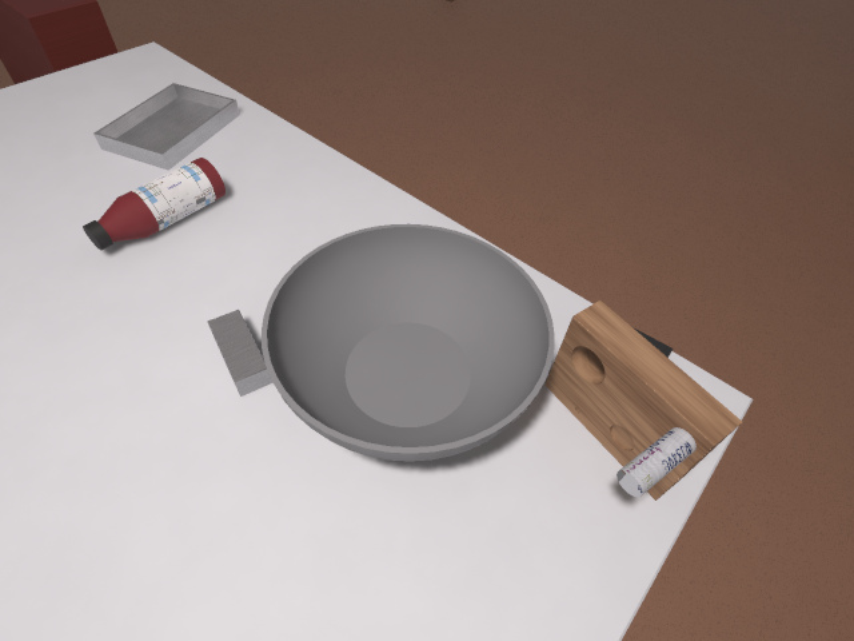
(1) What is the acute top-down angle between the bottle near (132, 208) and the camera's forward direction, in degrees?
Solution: 36
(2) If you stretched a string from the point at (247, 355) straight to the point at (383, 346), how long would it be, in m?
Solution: 0.126
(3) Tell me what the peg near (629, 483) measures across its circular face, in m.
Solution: 0.020
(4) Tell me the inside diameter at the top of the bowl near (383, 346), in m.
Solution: 0.231
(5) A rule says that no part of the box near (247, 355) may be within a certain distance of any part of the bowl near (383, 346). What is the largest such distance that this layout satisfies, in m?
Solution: 0.027
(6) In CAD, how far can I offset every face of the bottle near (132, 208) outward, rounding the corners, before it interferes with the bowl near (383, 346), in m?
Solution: 0.218
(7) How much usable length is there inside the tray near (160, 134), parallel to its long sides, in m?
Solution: 0.150
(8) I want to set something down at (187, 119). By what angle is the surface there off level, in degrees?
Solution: 0
